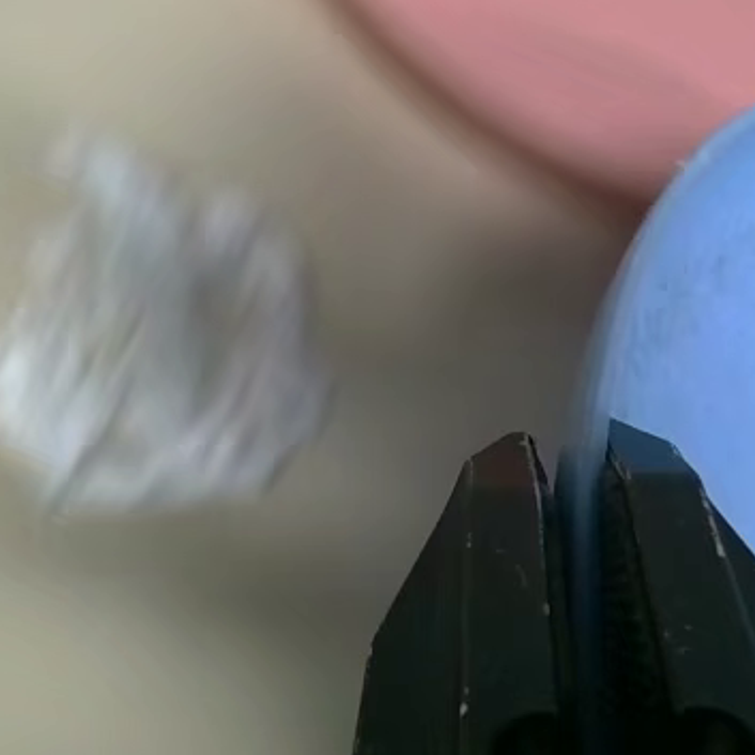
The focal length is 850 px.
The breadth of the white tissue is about 0.052 m.
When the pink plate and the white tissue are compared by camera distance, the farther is the pink plate.
